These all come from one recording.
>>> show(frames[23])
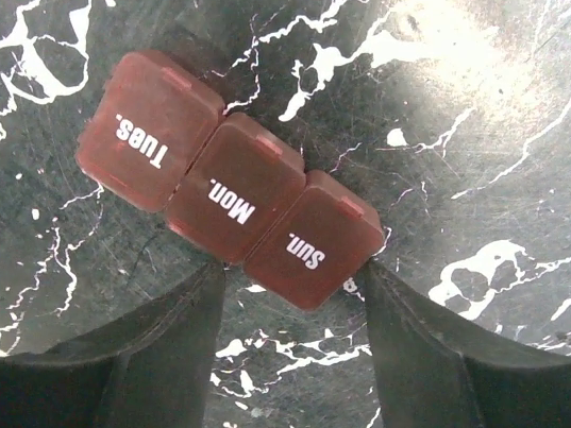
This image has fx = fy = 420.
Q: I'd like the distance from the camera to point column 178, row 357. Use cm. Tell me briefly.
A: 9.4 cm.
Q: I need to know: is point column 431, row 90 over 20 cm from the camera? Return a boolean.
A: false
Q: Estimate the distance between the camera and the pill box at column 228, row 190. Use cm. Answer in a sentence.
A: The depth is 11.6 cm.
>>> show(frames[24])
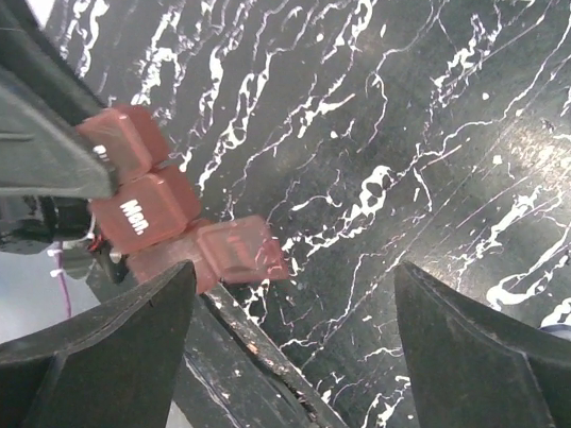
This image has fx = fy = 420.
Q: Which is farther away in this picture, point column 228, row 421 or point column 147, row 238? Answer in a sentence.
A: It would be point column 228, row 421.
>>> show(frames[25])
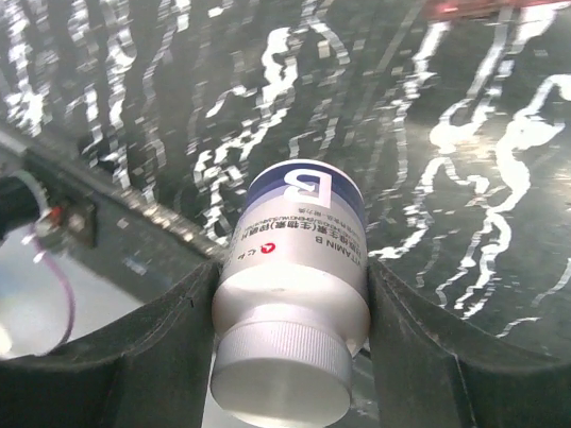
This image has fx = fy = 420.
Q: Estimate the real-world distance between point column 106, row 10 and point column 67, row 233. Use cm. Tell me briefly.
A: About 29.1 cm.
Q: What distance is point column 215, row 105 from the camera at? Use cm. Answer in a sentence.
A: The camera is 34.1 cm from point column 215, row 105.
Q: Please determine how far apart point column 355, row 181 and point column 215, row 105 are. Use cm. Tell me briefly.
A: Somewhere around 13.1 cm.
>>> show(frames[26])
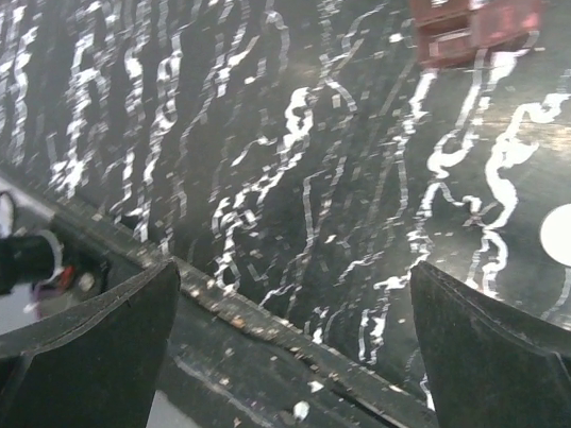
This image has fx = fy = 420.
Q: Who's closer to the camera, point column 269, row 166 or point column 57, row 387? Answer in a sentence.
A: Point column 57, row 387 is closest.
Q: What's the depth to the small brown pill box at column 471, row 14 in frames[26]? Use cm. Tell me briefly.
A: Roughly 27.0 cm.
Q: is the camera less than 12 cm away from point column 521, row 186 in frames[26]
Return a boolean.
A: false
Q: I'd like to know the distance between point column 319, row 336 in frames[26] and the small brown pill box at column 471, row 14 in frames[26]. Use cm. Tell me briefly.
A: Around 27.1 cm.
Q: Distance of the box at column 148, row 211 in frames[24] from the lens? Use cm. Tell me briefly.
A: Somewhere near 17.5 cm.
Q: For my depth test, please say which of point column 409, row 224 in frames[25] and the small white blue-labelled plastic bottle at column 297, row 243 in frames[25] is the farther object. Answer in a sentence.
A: I think point column 409, row 224 in frames[25].
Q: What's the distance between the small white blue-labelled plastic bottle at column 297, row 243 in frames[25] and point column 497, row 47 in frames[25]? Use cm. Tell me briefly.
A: Around 18.6 cm, point to point.
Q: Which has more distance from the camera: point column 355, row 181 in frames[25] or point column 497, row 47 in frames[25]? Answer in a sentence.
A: I think point column 355, row 181 in frames[25].
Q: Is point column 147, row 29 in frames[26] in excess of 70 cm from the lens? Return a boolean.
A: false
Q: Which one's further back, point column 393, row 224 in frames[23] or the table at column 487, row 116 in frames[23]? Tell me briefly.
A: point column 393, row 224 in frames[23]
